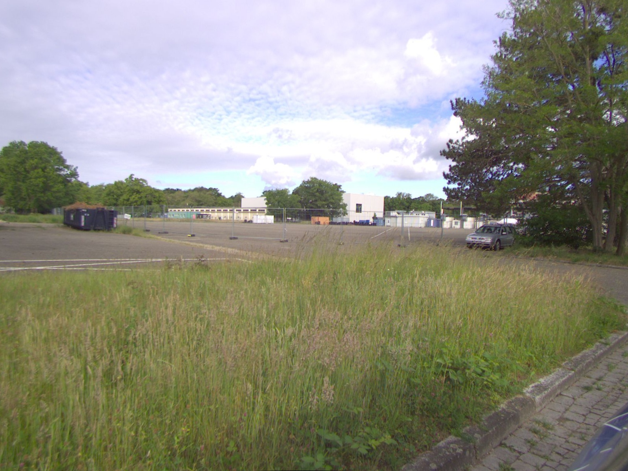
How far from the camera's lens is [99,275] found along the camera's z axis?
251 inches

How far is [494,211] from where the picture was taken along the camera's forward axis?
2682 cm

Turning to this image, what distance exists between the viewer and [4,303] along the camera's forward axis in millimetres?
4370

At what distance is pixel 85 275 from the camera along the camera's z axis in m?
6.10

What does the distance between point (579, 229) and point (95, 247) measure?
2193 centimetres

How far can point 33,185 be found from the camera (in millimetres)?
61746

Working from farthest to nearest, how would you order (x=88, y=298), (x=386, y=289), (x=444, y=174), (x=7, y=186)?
(x=7, y=186)
(x=444, y=174)
(x=386, y=289)
(x=88, y=298)

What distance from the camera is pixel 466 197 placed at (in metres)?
26.3

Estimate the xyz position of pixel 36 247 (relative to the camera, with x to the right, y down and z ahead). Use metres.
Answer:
(-9.25, 0.38, 12.75)

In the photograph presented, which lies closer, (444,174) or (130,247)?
(130,247)

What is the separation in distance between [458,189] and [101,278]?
82.5ft

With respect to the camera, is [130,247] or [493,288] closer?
[493,288]

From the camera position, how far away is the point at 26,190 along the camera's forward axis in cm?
6107

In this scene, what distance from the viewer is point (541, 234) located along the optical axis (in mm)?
19937

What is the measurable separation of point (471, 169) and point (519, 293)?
22747 mm

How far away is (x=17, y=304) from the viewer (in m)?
4.42

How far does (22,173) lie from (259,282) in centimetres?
7272

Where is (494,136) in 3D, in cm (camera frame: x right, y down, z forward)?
(1023, -542, 2236)

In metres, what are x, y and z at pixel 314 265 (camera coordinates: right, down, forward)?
(0.02, 0.48, 6.60)

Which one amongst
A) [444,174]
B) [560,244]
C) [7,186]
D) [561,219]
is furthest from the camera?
[7,186]

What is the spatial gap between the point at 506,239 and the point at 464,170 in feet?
19.1

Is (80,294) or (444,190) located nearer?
(80,294)

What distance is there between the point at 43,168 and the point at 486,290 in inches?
3003
